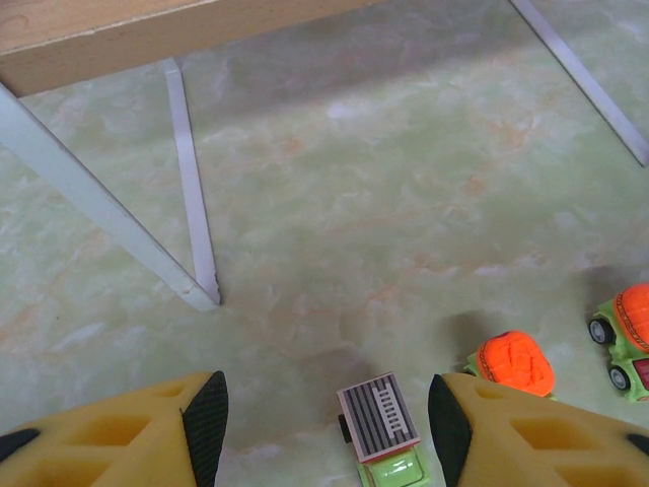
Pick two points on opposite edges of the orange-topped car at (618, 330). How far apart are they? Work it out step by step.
True size ≈ 4.6 cm
Endpoints: (618, 294), (618, 388)
Apparent size = 388 − 294 = 94 px
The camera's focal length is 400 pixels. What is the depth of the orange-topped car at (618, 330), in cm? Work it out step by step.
Depth = focal length × true size ÷ apparent size = 400 × 4.6 ÷ 94 = 19.6 cm
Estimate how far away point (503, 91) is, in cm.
28.1
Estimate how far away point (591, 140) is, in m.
0.257
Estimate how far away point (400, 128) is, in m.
0.273
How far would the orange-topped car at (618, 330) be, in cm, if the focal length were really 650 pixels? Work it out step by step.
Depth = focal length × true size ÷ apparent size = 650 × 4.6 ÷ 94 = 31.8 cm
